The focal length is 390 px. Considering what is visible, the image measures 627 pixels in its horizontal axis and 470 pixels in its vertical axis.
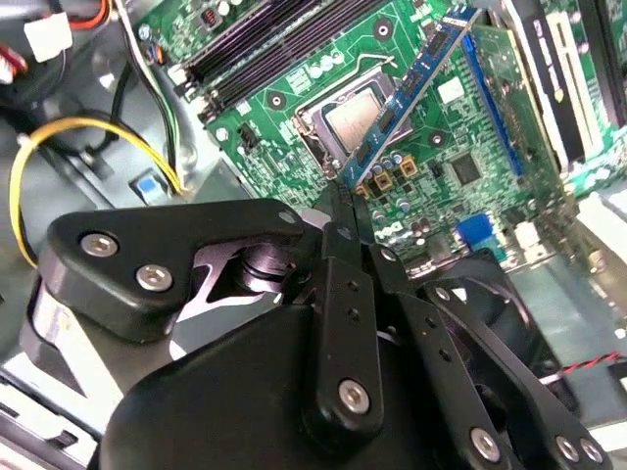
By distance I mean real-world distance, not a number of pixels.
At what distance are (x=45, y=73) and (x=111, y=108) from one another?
4.2cm

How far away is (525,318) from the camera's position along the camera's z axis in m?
0.19

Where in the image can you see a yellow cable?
(86, 123)

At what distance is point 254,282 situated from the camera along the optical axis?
113 mm

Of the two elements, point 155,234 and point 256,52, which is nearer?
point 155,234

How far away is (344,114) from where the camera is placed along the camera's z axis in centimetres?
24.1

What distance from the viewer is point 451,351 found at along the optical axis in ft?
0.29

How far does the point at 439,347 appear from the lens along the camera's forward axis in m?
0.09

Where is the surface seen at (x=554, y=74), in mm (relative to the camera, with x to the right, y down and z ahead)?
(104, -67, 164)

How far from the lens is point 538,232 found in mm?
255

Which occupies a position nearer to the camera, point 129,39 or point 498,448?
point 498,448

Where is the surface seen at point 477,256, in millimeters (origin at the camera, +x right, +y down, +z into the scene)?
(99, 15, 232)

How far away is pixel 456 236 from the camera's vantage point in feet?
0.94

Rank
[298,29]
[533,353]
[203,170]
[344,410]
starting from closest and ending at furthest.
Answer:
[344,410]
[533,353]
[298,29]
[203,170]

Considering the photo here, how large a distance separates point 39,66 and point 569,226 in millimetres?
332

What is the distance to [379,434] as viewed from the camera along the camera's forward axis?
0.07 metres

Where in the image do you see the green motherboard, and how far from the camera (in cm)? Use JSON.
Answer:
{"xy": [469, 177], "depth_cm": 26.3}

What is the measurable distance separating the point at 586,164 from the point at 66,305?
11.76 inches

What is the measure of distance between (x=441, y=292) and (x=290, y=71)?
0.558ft
